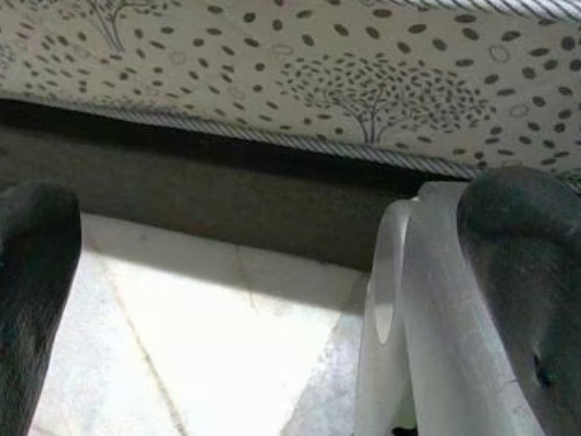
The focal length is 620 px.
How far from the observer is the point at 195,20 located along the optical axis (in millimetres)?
300

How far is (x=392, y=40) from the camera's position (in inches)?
10.88

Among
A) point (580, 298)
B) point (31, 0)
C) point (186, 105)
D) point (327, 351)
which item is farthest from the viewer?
point (327, 351)

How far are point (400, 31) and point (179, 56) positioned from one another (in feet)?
0.421

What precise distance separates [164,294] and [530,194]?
528 mm

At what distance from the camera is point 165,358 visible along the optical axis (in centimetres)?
56.8

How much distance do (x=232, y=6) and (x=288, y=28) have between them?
28mm

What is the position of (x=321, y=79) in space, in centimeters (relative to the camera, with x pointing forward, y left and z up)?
(32.1, -1.6, 7.3)

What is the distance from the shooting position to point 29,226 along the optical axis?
0.075 metres

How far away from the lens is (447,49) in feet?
0.897

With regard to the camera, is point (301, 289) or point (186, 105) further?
point (301, 289)

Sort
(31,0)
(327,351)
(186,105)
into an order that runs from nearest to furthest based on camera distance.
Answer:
(31,0), (186,105), (327,351)

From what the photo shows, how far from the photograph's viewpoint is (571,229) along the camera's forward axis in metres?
0.076

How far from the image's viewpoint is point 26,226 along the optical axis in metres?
0.074

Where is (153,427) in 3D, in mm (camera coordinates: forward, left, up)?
(550, 122, -185)

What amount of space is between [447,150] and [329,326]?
248 mm

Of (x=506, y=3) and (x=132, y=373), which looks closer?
(x=506, y=3)

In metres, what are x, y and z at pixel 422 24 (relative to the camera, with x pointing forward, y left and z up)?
(0.262, -0.056, 0.082)

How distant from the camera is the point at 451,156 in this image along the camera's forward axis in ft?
1.181

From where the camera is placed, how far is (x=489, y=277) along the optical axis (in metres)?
0.098

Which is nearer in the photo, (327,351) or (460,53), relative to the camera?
(460,53)

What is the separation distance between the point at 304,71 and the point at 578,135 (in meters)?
0.138

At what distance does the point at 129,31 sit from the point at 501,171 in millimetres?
272
